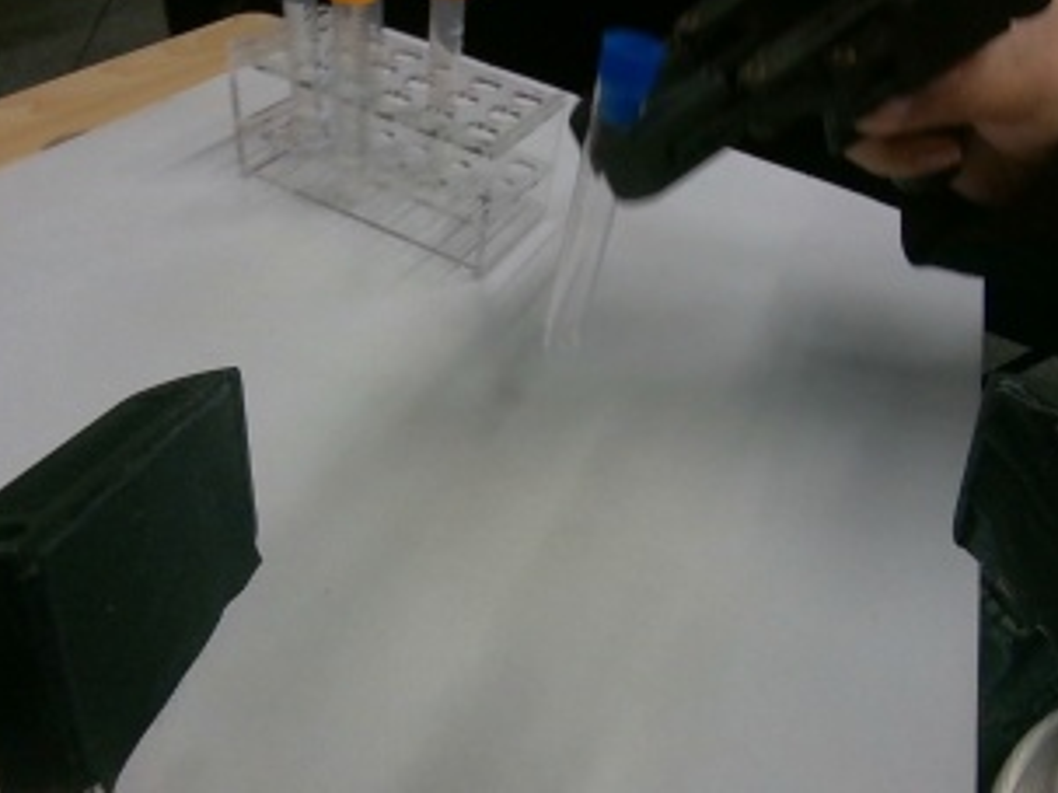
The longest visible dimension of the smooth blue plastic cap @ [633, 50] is 1 inch.
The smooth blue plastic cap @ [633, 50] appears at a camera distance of 8 inches.
